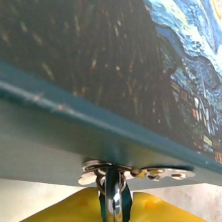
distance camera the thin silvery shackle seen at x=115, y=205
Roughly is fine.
7 cm

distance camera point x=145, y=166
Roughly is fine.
8 cm

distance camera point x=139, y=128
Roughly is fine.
5 cm

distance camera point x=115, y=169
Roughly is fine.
7 cm

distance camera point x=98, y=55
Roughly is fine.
5 cm

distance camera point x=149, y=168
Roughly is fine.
8 cm

